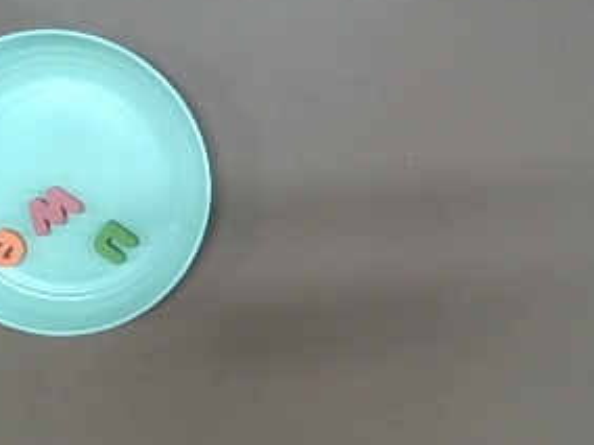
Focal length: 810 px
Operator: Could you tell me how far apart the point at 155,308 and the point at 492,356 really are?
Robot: That's roughly 23.4 centimeters.
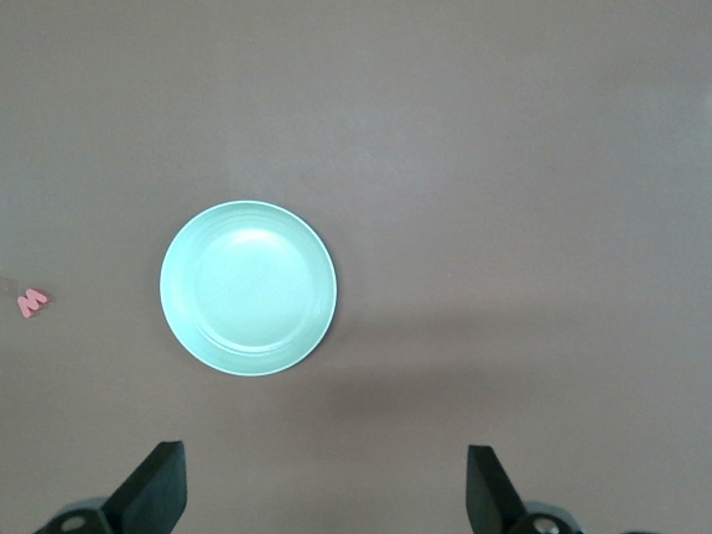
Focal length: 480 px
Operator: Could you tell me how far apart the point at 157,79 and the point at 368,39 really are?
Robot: That's roughly 24.1 centimeters.
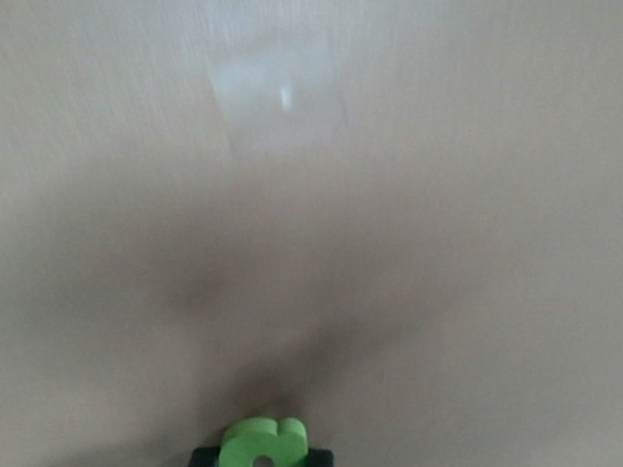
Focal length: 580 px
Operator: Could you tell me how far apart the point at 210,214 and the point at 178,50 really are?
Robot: That's roughly 4.1 centimeters.
